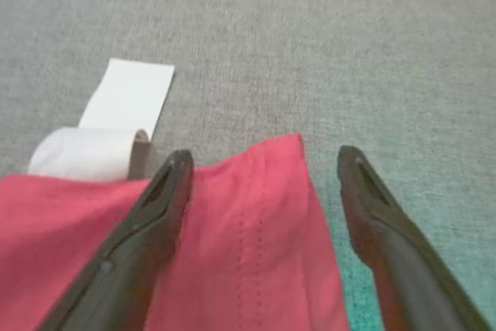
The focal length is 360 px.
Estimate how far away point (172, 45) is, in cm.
14.6
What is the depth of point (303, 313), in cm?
9.0
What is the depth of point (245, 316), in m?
0.09
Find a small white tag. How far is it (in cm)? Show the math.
Position in the image: (127, 99)
Opposite edges: (96, 90), (163, 103)
Size in pixels = sqrt((163 - 96)^2 + (103 - 90)^2) = 68 px
Real size ≈ 2.6 cm
Distance = focal length * real size / size in pixels = 360 * 2.6 / 68 = 13.8 cm
